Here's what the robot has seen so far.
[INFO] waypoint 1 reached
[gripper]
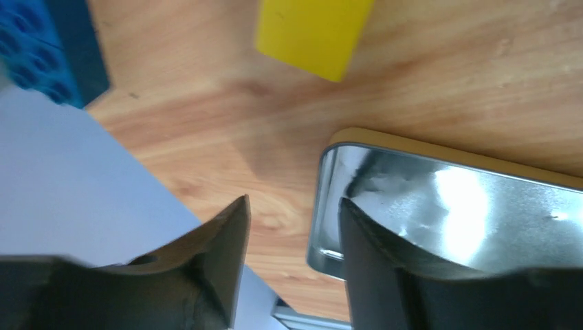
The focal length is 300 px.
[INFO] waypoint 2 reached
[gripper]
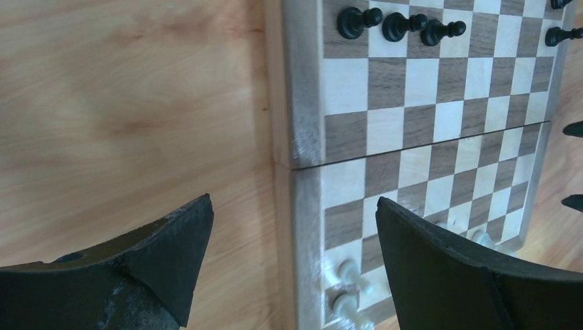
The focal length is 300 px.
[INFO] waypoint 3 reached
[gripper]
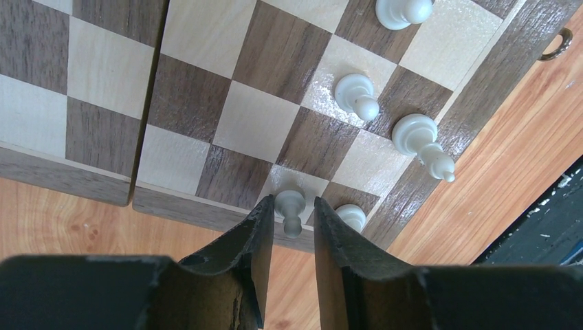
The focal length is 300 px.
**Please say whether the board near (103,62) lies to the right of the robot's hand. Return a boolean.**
False

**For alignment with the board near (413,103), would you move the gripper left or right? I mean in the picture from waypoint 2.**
Right.

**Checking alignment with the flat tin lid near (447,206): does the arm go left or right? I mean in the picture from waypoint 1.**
Right.

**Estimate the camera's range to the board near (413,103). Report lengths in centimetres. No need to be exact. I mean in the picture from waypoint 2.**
20 cm.

